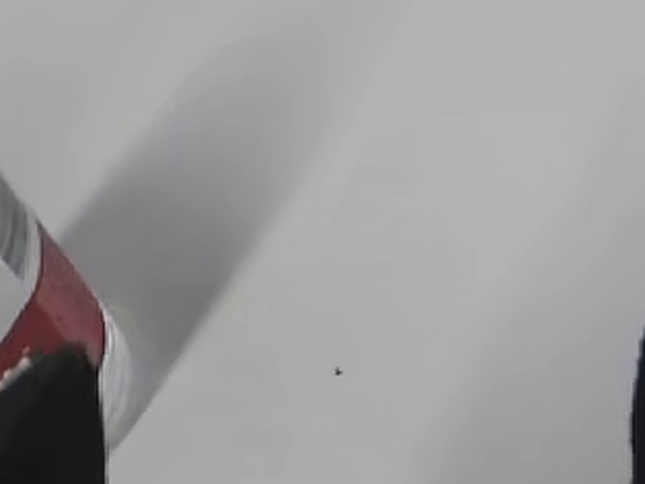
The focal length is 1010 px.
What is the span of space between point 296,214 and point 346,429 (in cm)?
8.3

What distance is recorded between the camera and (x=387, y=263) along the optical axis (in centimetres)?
34.6

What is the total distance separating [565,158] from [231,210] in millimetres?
123

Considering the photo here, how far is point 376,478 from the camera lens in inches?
12.14

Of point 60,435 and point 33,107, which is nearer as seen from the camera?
point 60,435

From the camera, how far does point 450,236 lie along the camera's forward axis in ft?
1.145

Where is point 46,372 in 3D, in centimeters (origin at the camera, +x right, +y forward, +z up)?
(-2.9, 11.0, -1.4)

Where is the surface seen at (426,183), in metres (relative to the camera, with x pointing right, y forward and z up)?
(0.038, 0.362, 0.021)

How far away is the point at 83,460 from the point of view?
0.115 m

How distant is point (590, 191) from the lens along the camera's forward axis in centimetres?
35.1

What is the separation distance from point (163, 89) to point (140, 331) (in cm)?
10.6

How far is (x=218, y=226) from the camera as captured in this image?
363mm

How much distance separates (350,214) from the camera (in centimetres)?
35.9

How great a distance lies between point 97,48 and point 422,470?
221mm

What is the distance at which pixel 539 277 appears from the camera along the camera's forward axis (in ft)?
1.103

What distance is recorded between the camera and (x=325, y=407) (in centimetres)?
32.3

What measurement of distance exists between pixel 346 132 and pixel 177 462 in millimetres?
135

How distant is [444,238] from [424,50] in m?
0.088

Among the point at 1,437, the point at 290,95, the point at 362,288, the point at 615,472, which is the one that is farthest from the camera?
the point at 290,95

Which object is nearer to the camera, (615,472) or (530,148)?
(615,472)

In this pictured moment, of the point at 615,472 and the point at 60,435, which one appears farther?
the point at 615,472

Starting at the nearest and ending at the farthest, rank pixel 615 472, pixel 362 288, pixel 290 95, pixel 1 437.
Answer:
pixel 1 437
pixel 615 472
pixel 362 288
pixel 290 95

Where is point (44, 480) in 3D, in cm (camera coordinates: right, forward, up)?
(-2.7, 10.4, -2.4)
